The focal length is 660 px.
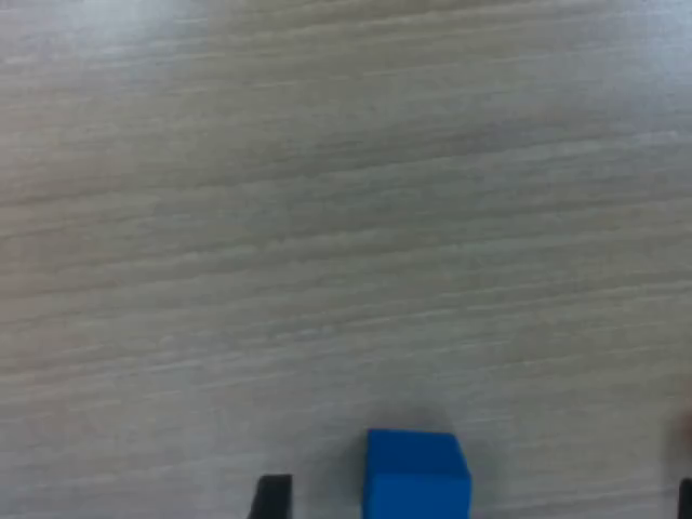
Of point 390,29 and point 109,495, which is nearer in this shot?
point 390,29

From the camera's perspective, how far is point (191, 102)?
0.566 feet

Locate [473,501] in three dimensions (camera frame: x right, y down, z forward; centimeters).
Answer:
(3.8, 7.1, 19.7)

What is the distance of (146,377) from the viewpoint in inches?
7.33

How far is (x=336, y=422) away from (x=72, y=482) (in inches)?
3.05

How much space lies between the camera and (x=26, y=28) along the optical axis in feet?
0.550

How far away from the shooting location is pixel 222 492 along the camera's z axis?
0.194m

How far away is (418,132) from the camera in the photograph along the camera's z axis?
176mm

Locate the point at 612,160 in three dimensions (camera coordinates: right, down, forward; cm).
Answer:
(7.2, -2.7, 18.0)

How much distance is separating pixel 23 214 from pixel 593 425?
0.169 m

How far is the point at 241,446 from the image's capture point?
0.627 feet

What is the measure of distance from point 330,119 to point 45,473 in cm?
12.8

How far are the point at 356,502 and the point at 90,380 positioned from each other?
0.276ft

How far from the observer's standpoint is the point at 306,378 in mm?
188

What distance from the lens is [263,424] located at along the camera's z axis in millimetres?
190

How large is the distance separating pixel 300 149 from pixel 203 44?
0.117 ft

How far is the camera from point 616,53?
0.572ft

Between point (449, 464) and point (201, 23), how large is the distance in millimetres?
131

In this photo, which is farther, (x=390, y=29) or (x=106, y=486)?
(x=106, y=486)

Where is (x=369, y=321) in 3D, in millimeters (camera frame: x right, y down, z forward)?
(7, 17, 186)
